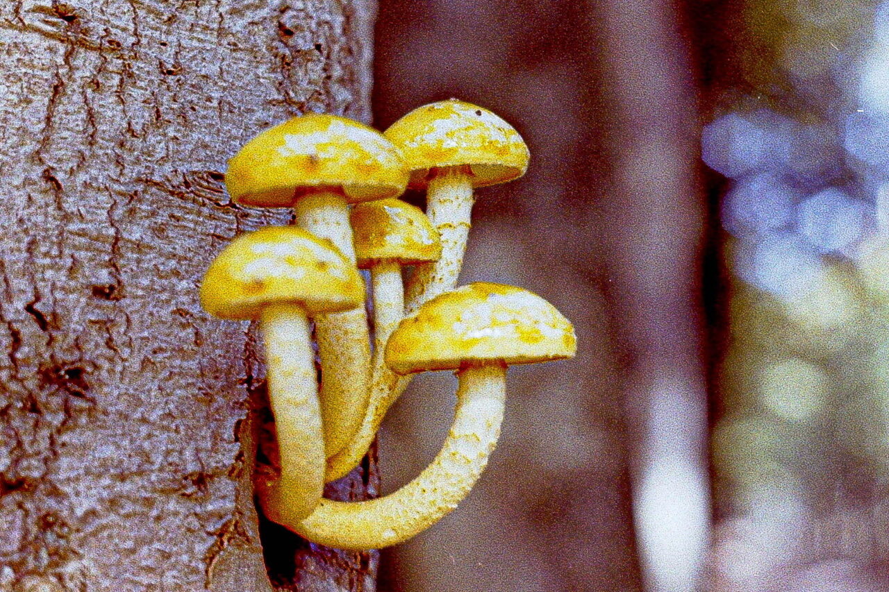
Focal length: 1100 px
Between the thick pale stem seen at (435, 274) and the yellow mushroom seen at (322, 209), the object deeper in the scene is the thick pale stem.
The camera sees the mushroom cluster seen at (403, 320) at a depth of 0.35m.
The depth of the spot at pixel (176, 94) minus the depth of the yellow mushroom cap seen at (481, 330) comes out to 0.06m.
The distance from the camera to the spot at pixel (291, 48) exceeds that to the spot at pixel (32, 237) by 0.09m.
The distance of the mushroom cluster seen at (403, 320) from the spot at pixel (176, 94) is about 0.12m.
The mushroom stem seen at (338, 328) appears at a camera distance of 0.36m.
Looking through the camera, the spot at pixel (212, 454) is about 0.36m away.
